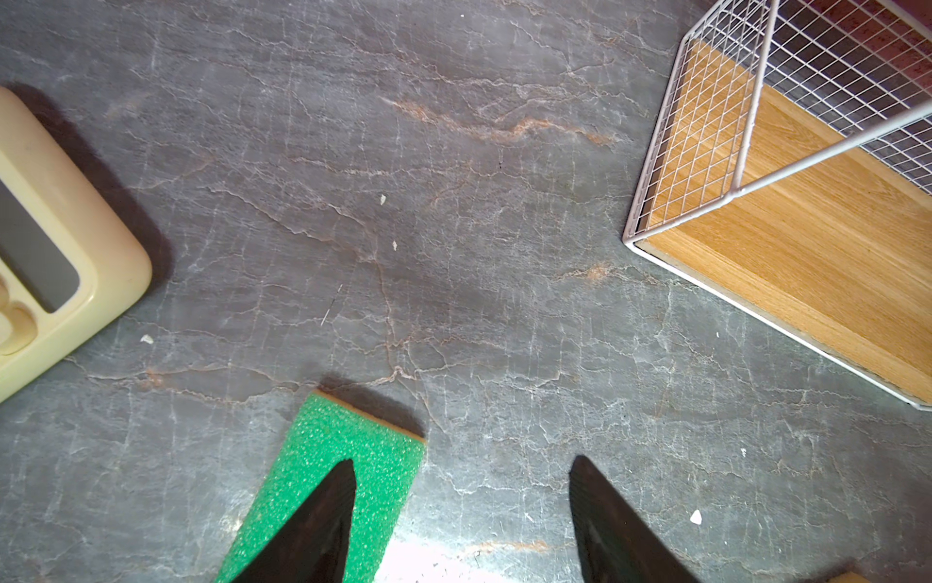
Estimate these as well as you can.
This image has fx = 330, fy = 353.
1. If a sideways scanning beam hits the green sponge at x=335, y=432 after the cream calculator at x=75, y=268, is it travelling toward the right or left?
right
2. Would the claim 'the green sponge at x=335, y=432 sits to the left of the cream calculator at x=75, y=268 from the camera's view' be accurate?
no
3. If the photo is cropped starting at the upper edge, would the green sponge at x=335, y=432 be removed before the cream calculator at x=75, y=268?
no
